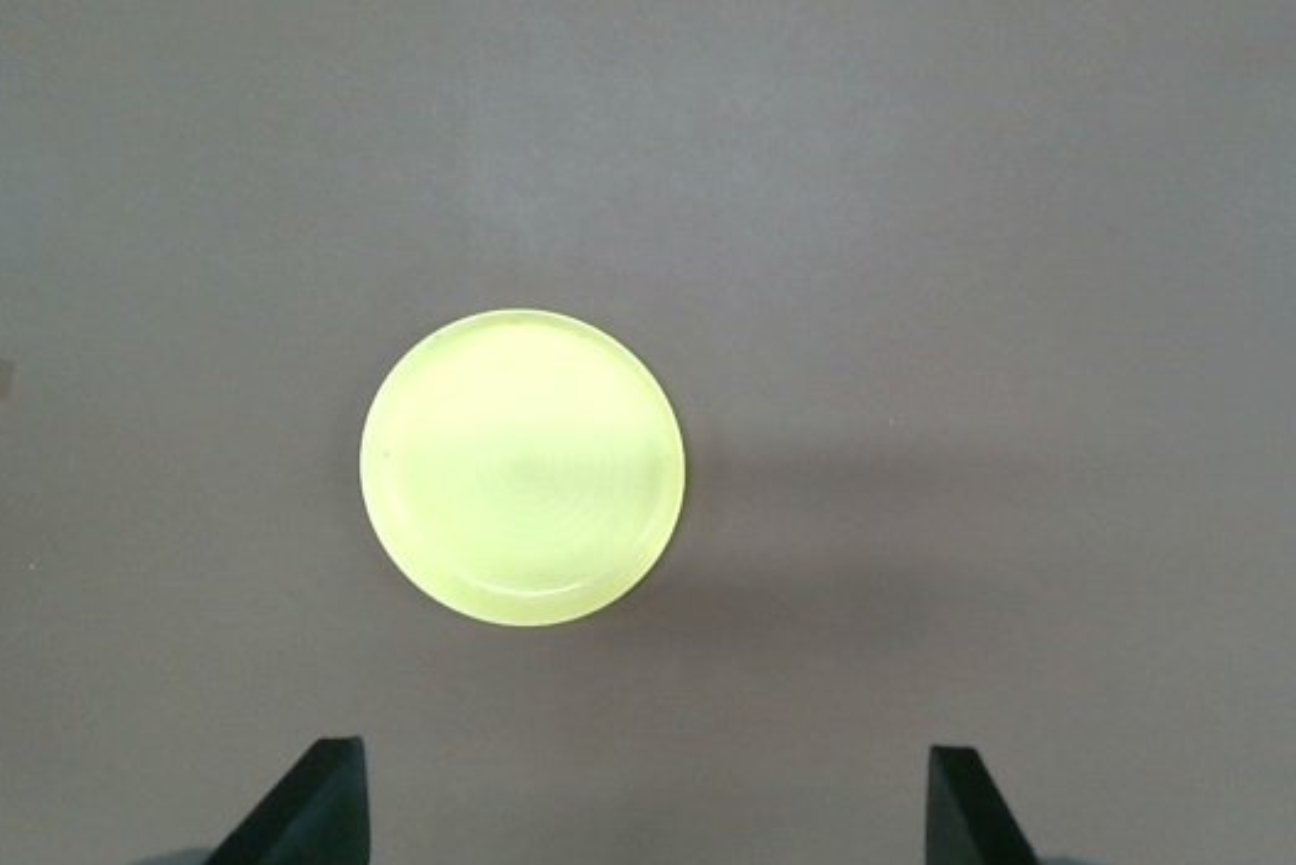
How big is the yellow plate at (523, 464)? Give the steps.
Real span ~ 18.9 cm
Edges: (360, 467), (686, 467)
Apparent span = 686 - 360 = 326 px
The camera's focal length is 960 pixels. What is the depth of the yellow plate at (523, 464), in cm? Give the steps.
Distance = focal length * real span / apparent span = 960 * 18.9 / 326 = 55.7 cm
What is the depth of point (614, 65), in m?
0.53
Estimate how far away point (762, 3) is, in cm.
53.0
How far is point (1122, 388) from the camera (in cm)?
56.5
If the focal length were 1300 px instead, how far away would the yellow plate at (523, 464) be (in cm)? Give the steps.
Distance = focal length * real span / apparent span = 1300 * 18.9 / 326 = 75.4 cm
